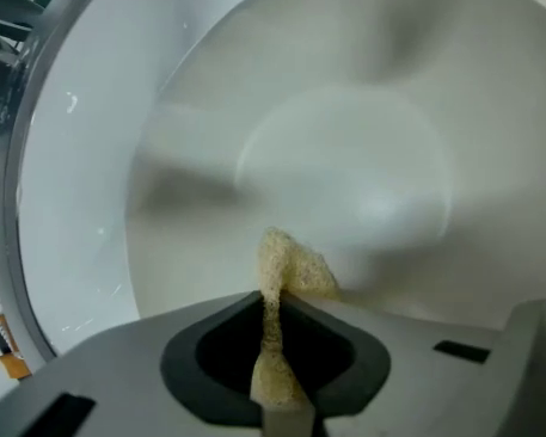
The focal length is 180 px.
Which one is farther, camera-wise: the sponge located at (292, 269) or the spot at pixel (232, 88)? The spot at pixel (232, 88), I'd say.
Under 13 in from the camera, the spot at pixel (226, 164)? Yes
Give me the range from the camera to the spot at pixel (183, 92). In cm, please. I'd say 14.0 cm.
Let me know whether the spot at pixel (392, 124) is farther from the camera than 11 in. No
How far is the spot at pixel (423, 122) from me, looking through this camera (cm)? Somewhere near 10.1 cm.
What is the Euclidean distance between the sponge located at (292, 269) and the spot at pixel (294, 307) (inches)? ~1.3 in
